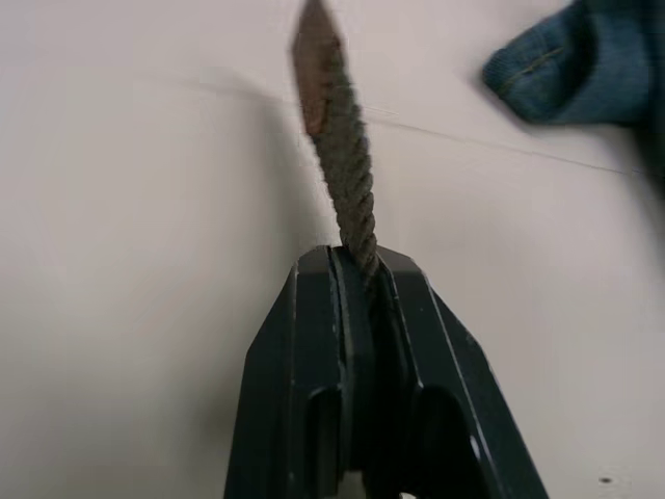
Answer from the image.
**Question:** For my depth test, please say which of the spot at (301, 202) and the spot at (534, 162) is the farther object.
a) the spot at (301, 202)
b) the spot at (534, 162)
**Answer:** b

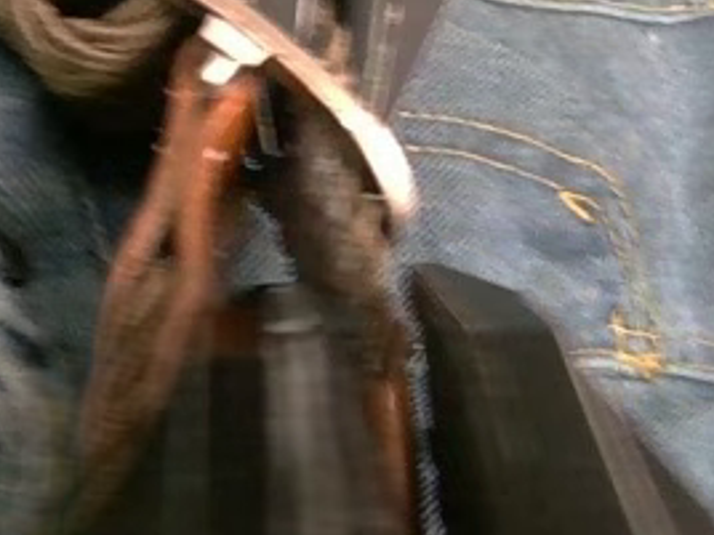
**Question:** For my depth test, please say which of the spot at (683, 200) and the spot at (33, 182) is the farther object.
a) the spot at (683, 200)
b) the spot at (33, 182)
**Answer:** a

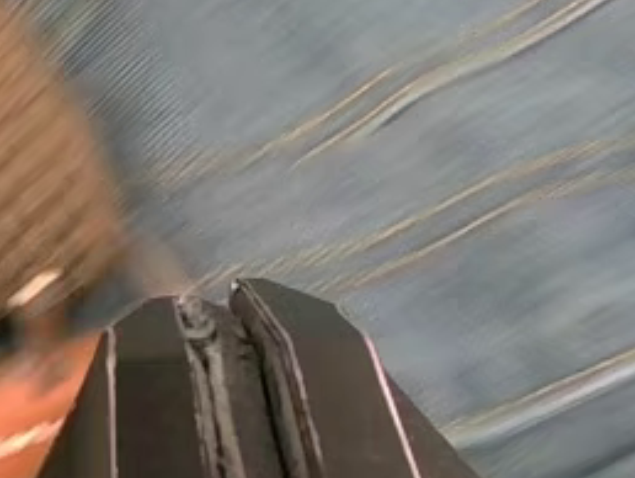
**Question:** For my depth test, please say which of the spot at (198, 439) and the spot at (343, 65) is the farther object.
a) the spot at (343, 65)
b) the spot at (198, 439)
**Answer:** a

